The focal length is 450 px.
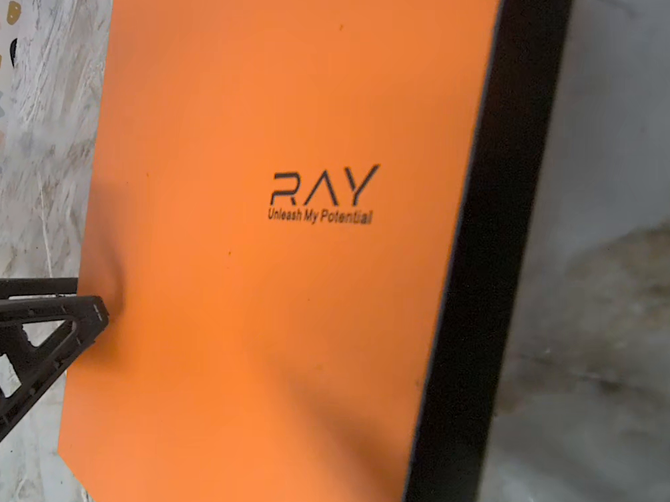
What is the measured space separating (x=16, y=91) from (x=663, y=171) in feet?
1.834

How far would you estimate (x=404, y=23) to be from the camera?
11.4 centimetres

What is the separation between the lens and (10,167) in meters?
0.450

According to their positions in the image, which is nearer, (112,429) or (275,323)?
(275,323)

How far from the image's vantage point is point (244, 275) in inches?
5.54

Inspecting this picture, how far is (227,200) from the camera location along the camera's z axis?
15.3 centimetres

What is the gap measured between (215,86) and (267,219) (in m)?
0.066

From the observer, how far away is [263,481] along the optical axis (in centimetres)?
12.2

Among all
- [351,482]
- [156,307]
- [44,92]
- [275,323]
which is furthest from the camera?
[44,92]

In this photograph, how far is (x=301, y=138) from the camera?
0.130 meters

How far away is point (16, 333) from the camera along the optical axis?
7.88 inches

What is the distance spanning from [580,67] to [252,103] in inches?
3.43

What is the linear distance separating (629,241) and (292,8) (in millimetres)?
105

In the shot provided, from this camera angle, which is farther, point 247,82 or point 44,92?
point 44,92

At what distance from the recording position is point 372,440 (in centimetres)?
10.2

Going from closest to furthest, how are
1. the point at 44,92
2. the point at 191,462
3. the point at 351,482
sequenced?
the point at 351,482
the point at 191,462
the point at 44,92

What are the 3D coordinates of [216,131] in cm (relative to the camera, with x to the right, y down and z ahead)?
(-4.5, -4.1, 16.5)

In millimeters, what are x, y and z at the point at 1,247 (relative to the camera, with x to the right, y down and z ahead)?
(-383, -7, 449)

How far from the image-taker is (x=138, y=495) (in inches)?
6.97

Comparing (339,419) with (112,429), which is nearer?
(339,419)

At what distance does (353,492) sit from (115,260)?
6.85 inches

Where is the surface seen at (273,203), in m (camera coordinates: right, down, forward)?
(-0.019, -0.013, 0.135)

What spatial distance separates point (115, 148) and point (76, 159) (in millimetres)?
115
